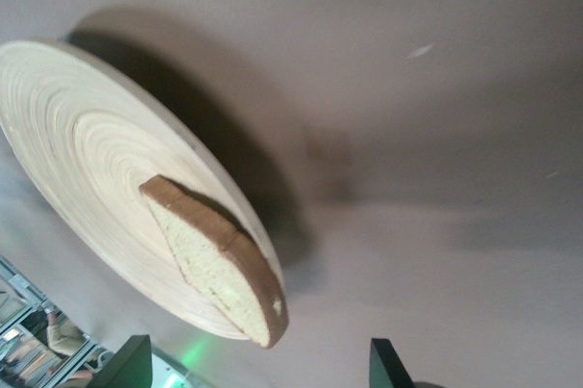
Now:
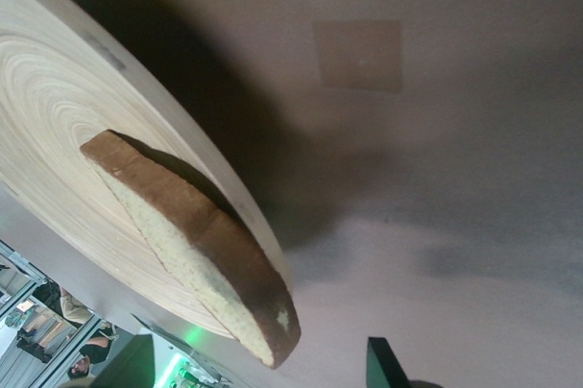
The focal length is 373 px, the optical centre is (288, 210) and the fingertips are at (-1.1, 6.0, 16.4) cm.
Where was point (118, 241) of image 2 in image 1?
[145, 259]
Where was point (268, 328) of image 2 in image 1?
[267, 311]
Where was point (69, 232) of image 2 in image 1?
[105, 251]
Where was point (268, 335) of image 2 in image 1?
[267, 316]
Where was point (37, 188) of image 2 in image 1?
[86, 214]
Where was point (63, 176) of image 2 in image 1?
[109, 205]
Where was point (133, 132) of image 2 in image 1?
[178, 177]
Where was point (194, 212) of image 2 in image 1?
[223, 233]
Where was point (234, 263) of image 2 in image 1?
[248, 266]
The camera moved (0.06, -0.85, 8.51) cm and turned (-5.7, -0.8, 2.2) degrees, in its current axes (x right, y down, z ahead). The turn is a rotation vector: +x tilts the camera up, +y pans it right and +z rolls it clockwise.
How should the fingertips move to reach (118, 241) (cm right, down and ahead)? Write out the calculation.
Same point in image 1: (145, 259)
Lens distortion: small
With the camera's turn undone = (145, 259) rotated by (5.7, 0.8, -2.2) degrees = (153, 227)
Shift in x = 153 - 118 = 35 px
Pixels from centre = 153 - 288 = -135 px
Depth = (focal length × move right - pixels from centre × move ahead) / shift = (373 × 0.06 - (-135) × 8.51) / 35 = (22.38 - (-1148.85)) / 35 = 1171.23 / 35 = 33.5 cm
Right of the camera = (x - centre x) × depth / focal length = (118 - 288) × 33.5 / 373 = -15.3 cm
Down from the camera = (y - centre y) × depth / focal length = (241 - 210) × 33.5 / 373 = 2.8 cm
Offset = (right, down, depth) - fingertips = (-15.3, 2.8, 33.5) - (-1.1, 6.0, 16.4) = (-14.2, -3.2, 17.1) cm
Is that point where the fingertips would close? no
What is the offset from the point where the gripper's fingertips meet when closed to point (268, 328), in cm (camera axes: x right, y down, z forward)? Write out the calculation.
Same point in image 1: (267, 311)
Lens distortion: small
With the camera's turn undone = (267, 311) rotated by (5.7, 0.8, -2.2) degrees = (276, 273)
Shift in y = 273 - 328 = -55 px
Pixels from centre = 273 - 210 = 63 px
Depth = (focal length × move down - pixels from centre × move ahead) / shift = (373 × (-0.85) - 63 × 8.51) / (-55) = (-317.05 - 536.13) / (-55) = -853.18 / (-55) = 15.5 cm
Right of the camera = (x - centre x) × depth / focal length = (268 - 288) × 15.5 / 373 = -0.8 cm
Down from the camera = (y - centre y) × depth / focal length = (328 - 210) × 15.5 / 373 = 4.9 cm
Offset = (right, down, depth) - fingertips = (-0.8, 4.9, 15.5) - (-1.1, 6.0, 16.4) = (0.3, -1.1, -0.9) cm
Is that point where the fingertips would close? maybe
